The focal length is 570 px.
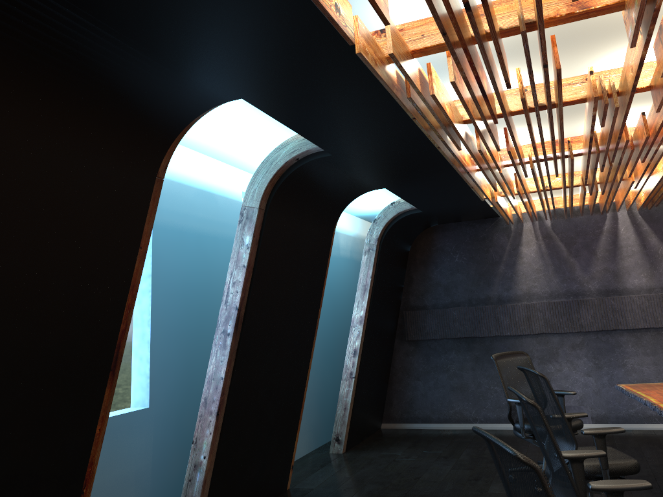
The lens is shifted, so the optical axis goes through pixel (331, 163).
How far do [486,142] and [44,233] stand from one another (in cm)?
308

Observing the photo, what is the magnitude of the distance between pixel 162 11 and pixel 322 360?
6916mm

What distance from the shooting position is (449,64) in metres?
3.19

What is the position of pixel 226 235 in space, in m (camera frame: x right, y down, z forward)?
(-1.21, 0.83, 6.52)

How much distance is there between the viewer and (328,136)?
4.34 m

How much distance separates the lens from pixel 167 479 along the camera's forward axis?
16.4ft

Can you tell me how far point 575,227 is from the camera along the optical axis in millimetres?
8451

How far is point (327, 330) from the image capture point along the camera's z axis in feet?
28.8

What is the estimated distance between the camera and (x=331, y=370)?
8638 mm

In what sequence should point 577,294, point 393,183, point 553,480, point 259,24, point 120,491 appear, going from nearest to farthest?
point 259,24, point 553,480, point 120,491, point 393,183, point 577,294

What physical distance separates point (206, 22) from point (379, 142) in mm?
2223

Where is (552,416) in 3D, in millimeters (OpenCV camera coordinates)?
(1669, 1911, 4285)

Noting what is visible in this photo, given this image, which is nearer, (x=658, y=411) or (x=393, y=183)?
(x=658, y=411)

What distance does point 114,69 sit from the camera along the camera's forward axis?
115 inches

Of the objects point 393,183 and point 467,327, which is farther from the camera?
point 467,327

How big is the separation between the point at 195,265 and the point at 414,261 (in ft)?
14.4

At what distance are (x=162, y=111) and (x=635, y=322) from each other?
733 centimetres

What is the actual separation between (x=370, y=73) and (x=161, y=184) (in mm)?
1559

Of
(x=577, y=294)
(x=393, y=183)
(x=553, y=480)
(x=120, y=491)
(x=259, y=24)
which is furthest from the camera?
(x=577, y=294)

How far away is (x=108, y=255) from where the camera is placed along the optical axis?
10.9 feet

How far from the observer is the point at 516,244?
28.6 ft

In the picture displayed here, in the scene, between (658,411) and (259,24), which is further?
(658,411)

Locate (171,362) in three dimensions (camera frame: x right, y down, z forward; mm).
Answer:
(-1490, 1862, 5300)
